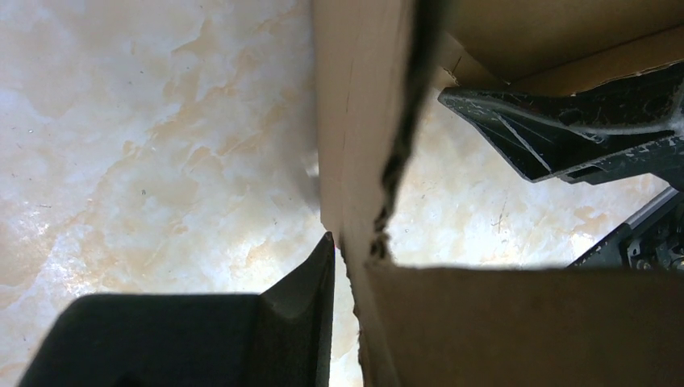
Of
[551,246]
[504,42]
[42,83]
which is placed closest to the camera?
[42,83]

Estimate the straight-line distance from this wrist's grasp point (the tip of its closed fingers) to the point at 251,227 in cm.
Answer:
9.5

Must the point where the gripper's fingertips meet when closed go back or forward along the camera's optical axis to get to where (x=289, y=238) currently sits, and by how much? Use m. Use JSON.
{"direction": "forward", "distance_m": 0.083}

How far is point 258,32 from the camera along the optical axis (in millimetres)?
205

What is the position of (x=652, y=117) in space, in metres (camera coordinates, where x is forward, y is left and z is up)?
(0.132, -0.117, 0.029)

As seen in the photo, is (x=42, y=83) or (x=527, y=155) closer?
(x=42, y=83)

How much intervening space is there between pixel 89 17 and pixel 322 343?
0.653ft

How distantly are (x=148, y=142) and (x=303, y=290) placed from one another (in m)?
0.156

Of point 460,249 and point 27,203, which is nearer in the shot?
point 27,203

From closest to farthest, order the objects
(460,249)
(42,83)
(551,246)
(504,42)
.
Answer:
(42,83) → (504,42) → (460,249) → (551,246)

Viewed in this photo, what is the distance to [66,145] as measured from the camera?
7.01 inches

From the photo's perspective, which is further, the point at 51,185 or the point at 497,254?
the point at 497,254

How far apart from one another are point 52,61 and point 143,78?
1.54 inches

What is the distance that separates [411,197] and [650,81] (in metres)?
0.154

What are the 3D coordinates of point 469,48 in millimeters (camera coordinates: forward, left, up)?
(206, -72, 86)

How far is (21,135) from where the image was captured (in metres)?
0.171

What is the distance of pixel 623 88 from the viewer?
14.5 cm

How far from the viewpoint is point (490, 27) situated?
0.196 m

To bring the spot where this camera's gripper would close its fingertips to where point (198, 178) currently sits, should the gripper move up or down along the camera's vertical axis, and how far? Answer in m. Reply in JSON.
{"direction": "up", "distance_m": 0.028}

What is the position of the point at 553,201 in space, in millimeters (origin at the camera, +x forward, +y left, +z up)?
(326, -194, -8)

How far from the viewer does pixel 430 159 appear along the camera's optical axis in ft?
0.870

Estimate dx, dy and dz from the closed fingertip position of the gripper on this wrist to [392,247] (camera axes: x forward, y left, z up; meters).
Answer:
(0.116, -0.034, -0.021)

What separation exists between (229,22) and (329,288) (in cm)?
17.1

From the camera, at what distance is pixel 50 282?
7.26 inches

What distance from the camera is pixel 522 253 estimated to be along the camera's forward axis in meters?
0.321

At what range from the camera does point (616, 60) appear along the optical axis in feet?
0.577

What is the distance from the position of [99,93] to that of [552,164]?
0.818 ft
